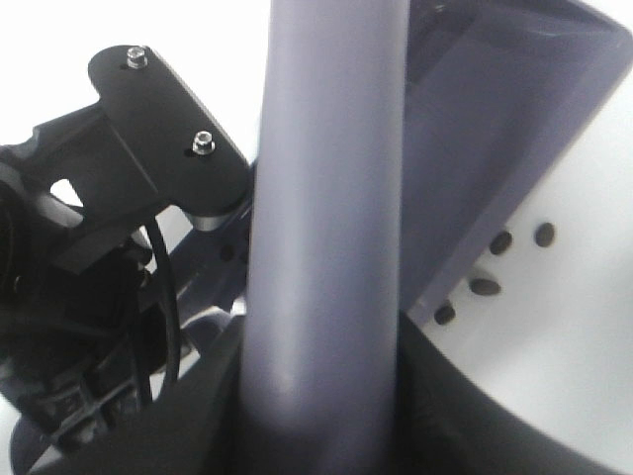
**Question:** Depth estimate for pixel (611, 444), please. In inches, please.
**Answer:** 8 in

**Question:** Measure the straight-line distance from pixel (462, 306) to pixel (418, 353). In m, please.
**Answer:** 0.13 m

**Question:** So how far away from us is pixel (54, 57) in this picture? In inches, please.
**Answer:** 12 in

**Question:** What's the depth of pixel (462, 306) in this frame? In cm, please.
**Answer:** 22 cm

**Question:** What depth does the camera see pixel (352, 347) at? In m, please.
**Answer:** 0.08 m

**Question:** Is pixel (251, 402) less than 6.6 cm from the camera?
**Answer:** no

